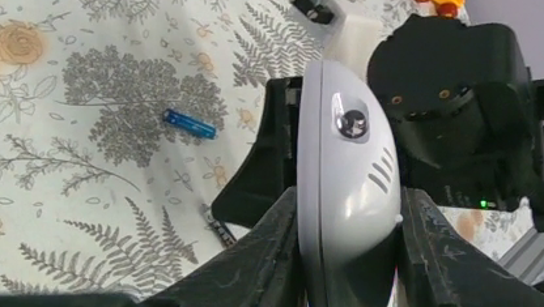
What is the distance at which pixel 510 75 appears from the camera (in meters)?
0.226

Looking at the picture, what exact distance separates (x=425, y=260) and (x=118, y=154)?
344mm

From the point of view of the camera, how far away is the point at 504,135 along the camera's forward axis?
0.252 metres

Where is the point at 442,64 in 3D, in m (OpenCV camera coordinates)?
(0.076, -0.040, 0.241)

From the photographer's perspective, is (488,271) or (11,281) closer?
(488,271)

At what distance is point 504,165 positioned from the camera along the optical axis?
0.268 metres

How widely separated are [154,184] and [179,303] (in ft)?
1.158

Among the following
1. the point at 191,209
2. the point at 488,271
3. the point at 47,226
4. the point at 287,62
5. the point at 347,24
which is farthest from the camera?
the point at 287,62

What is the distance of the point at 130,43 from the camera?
0.440m

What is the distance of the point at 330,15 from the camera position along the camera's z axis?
0.338 meters

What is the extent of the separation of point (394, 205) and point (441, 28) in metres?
0.163

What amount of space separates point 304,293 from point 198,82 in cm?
37.2

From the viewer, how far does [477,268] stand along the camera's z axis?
8.8 centimetres

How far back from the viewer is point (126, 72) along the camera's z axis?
16.99 inches

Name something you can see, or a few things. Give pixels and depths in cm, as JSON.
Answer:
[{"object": "remote control", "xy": [340, 139], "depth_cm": 10.9}]

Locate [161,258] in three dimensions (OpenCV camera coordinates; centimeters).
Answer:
(-7.5, 7.3, 41.5)

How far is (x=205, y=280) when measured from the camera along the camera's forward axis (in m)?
0.090

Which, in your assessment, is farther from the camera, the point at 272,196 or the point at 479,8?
the point at 479,8
